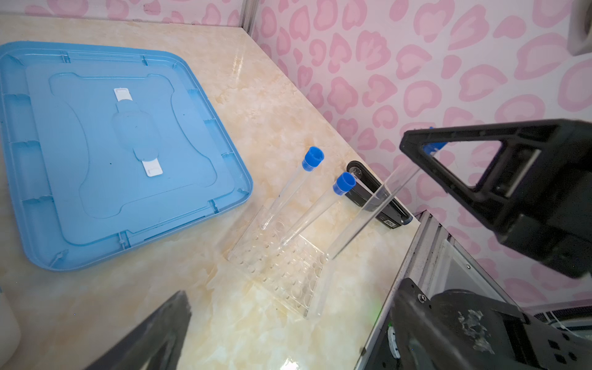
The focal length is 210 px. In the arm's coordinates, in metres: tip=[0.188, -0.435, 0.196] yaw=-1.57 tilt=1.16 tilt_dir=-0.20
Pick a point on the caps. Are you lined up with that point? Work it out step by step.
Caps: pixel (312, 158)
Where the gripper would land, going straight down: (217, 334)
Error right in the image ≈ 0.035 m
Error up in the image ≈ 0.116 m
Image right, in the arm's axes = (cos(yaw), sin(yaw)) = (cos(-1.57), sin(-1.57)) = (0.001, -1.000)
Image up, in the arm's axes = (-sin(yaw), cos(yaw)) = (1.000, 0.001)
Move = error right × image right + error up × image up = 0.035 × (0.001, -1.000) + 0.116 × (1.000, 0.001) = (0.116, -0.035) m
Goal = tip + move = (0.188, -0.435) + (0.116, -0.035) = (0.304, -0.470) m
Length of the move = √(0.116² + (-0.035)²) = 0.121 m
Lined up (within 0.02 m)? 0.121 ≥ 0.02, so no
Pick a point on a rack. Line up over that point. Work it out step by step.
Rack: pixel (285, 275)
Where the gripper would land, going straight down: (217, 334)
Error right in the image ≈ 0.080 m
Error up in the image ≈ 0.065 m
Image right, in the arm's axes = (cos(yaw), sin(yaw)) = (cos(-1.57), sin(-1.57)) = (0.001, -1.000)
Image up, in the arm's axes = (-sin(yaw), cos(yaw)) = (1.000, 0.001)
Move = error right × image right + error up × image up = 0.080 × (0.001, -1.000) + 0.065 × (1.000, 0.001) = (0.065, -0.080) m
Goal = tip + move = (0.188, -0.435) + (0.065, -0.080) = (0.253, -0.515) m
Length of the move = √(0.065² + (-0.080)²) = 0.103 m
Already lined up (within 0.02 m)? 0.103 ≥ 0.02, so no
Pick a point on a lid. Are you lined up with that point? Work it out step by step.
Lid: pixel (112, 144)
Where the gripper would land, going straight down: (217, 334)
Error right in the image ≈ -0.179 m
Error up in the image ≈ 0.197 m
Image right, in the arm's axes = (cos(yaw), sin(yaw)) = (cos(-1.57), sin(-1.57)) = (0.001, -1.000)
Image up, in the arm's axes = (-sin(yaw), cos(yaw)) = (1.000, 0.001)
Move = error right × image right + error up × image up = -0.179 × (0.001, -1.000) + 0.197 × (1.000, 0.001) = (0.197, 0.179) m
Goal = tip + move = (0.188, -0.435) + (0.197, 0.179) = (0.385, -0.256) m
Length of the move = √(0.197² + 0.179²) = 0.266 m
Lined up (within 0.02 m)? 0.266 ≥ 0.02, so no
